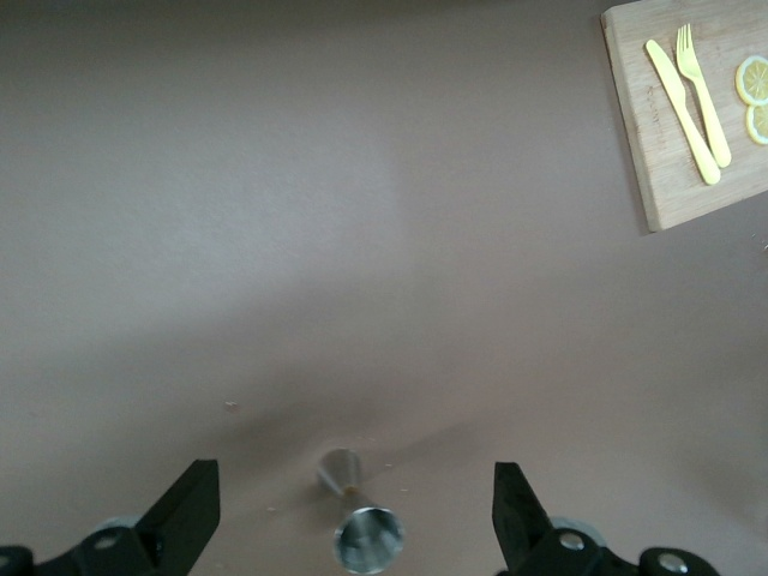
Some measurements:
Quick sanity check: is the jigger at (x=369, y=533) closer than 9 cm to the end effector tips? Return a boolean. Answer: False
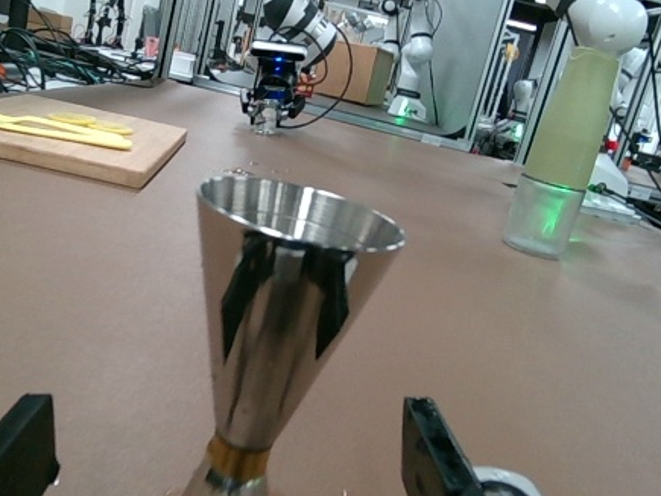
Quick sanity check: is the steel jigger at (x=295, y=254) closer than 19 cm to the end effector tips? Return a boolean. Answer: True
